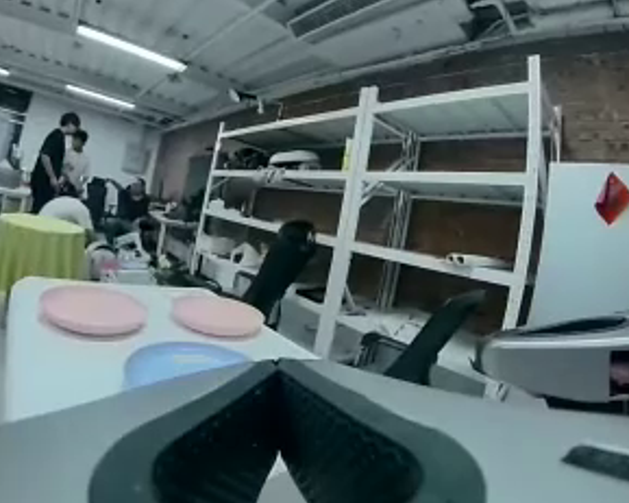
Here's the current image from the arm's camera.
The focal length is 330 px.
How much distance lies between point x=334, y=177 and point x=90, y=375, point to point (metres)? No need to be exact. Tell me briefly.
My estimate is 1.9 m.
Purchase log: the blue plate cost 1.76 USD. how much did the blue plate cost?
1.76 USD
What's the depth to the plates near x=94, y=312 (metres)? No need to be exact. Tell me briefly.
0.7 m from the camera.
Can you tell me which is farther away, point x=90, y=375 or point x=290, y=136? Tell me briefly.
It would be point x=290, y=136.
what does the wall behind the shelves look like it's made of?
It looks like it's made of brick.
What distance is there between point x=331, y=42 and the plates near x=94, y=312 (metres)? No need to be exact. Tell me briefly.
Somewhere around 2.6 m.
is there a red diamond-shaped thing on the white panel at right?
Yes, there's a red diamond shape on the white panel.
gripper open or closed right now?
Looks closed, tips touching
